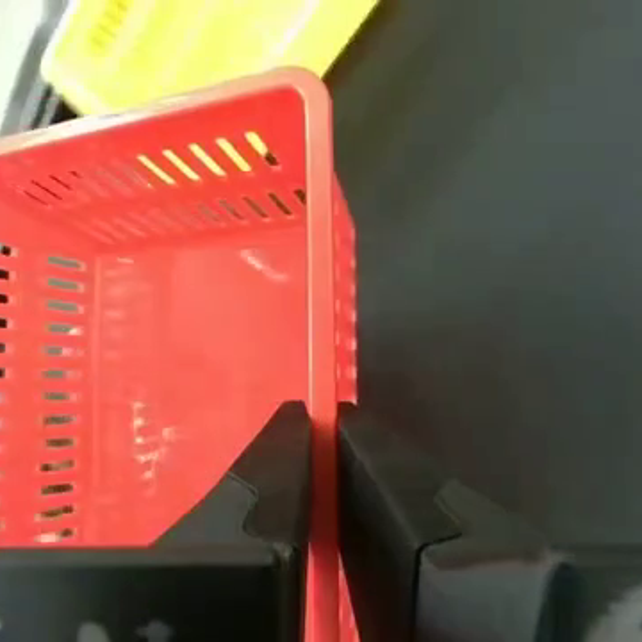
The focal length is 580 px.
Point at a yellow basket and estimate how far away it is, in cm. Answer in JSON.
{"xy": [138, 50], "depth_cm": 33.1}
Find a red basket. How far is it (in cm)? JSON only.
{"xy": [132, 296], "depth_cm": 18.9}
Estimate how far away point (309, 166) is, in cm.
10.5
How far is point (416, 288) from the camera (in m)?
0.271
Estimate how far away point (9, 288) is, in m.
0.169
